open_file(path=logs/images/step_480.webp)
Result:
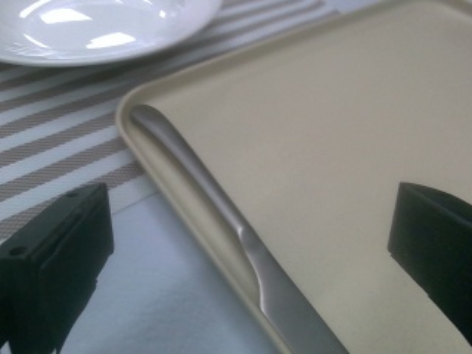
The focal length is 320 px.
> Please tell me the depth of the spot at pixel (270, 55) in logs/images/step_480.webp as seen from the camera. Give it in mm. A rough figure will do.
Approximately 256 mm
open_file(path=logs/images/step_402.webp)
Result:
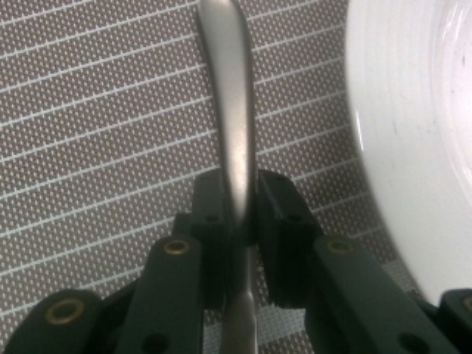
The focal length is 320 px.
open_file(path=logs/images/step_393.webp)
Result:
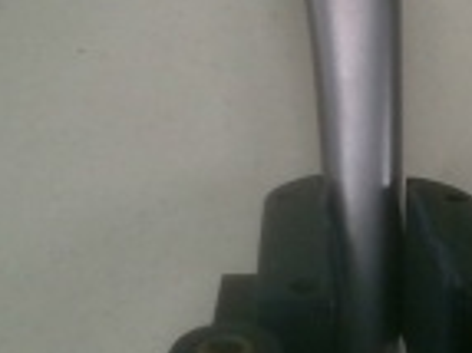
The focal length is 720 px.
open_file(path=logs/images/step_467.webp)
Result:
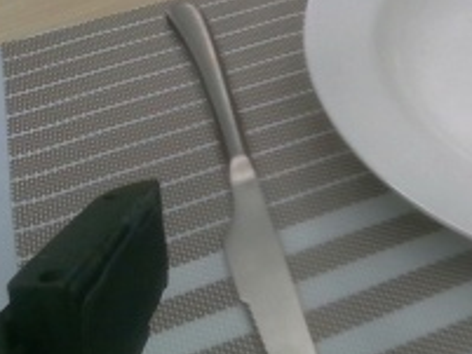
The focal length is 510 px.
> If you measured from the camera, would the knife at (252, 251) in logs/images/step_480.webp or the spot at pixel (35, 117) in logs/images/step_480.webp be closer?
The knife at (252, 251) in logs/images/step_480.webp
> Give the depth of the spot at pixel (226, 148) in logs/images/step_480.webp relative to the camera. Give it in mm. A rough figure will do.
Approximately 196 mm
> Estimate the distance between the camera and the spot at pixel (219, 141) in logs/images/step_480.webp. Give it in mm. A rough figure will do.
Approximately 199 mm
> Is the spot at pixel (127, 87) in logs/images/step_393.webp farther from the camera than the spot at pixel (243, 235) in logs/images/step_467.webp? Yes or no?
No
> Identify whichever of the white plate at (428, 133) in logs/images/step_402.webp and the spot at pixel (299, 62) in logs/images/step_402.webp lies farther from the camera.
The spot at pixel (299, 62) in logs/images/step_402.webp
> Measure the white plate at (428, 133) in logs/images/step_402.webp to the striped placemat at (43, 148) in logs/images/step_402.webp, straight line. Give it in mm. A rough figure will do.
Approximately 122 mm
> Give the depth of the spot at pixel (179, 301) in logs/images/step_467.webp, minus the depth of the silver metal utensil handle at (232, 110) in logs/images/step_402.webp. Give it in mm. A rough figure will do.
92 mm
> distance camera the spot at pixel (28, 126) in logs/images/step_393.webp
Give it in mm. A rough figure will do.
Approximately 127 mm
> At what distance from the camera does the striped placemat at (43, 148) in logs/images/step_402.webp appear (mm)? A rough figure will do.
Approximately 107 mm
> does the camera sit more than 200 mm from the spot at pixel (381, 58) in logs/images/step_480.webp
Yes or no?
Yes
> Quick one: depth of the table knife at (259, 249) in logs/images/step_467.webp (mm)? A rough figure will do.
Approximately 195 mm
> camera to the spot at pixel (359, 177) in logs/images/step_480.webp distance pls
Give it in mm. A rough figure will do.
Approximately 197 mm
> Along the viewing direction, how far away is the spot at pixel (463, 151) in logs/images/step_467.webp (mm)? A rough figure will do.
Approximately 197 mm
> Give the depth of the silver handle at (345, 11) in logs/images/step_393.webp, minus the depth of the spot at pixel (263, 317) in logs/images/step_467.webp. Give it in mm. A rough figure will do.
-87 mm
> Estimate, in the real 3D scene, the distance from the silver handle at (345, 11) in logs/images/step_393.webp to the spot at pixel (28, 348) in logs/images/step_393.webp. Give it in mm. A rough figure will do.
Approximately 75 mm
